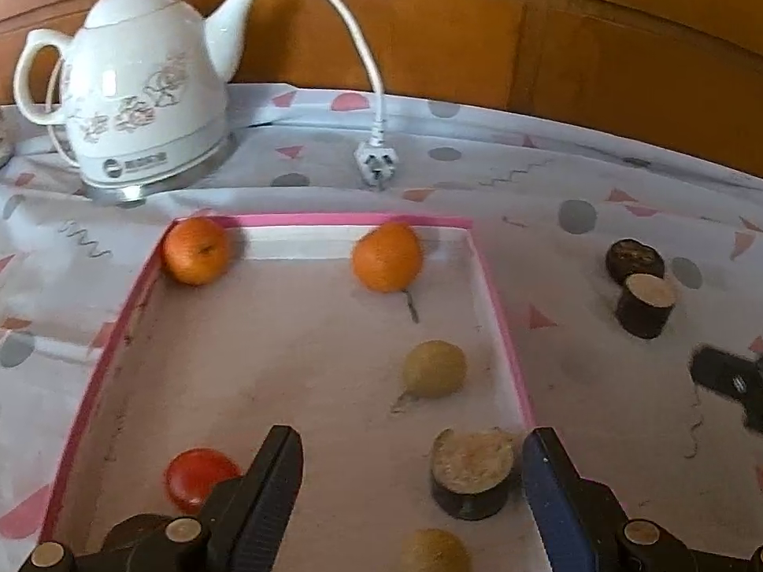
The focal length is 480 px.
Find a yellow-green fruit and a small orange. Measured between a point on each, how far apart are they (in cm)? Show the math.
Yellow-green fruit: at (434, 556), depth ≈ 14.9 cm
Small orange: at (385, 254), depth ≈ 25.8 cm
Gap across the image ≈ 11.5 cm
Depth gap = 25.8 - 14.9 = 10.9 cm
Distance = √(gap across the image² + depth gap²) = √(11.5² + 10.9²) = 15.8 cm
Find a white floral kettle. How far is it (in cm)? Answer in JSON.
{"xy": [145, 69], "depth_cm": 29.0}
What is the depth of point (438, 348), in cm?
22.0
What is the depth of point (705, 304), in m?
0.314
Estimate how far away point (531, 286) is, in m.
0.298
